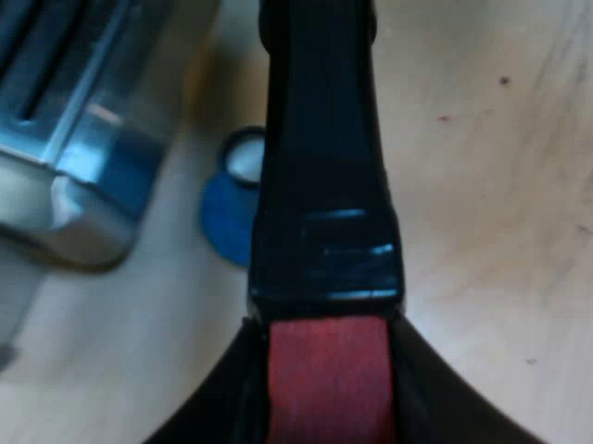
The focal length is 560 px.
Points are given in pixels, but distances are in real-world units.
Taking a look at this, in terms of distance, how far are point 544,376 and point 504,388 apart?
0.74 inches

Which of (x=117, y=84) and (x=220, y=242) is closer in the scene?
(x=117, y=84)

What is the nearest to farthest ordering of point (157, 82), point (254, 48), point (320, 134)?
point (320, 134) → point (157, 82) → point (254, 48)

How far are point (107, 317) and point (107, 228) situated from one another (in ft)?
0.147

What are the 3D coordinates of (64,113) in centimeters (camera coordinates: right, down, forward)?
(-8.4, -4.4, 20.0)

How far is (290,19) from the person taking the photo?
0.118 metres

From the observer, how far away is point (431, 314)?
0.820 feet

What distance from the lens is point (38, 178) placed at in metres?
0.195

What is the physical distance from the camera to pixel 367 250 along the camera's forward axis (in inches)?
3.71

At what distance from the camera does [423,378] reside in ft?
0.291

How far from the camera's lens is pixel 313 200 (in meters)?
0.099

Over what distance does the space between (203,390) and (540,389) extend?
20.0cm

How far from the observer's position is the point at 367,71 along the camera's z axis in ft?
0.373

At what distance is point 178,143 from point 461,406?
209 millimetres

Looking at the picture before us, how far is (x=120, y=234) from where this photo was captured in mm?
225

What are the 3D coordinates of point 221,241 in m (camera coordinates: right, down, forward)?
(-0.035, 0.002, 0.238)

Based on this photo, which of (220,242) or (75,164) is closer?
(75,164)

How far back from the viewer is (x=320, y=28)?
117 mm

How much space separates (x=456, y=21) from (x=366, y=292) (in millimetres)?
245

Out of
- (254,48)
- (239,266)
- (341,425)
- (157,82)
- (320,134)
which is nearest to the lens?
(341,425)

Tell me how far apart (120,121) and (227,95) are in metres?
0.075

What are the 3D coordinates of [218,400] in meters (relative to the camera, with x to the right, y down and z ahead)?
(-0.013, 0.025, 0.085)

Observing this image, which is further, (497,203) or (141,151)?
(497,203)
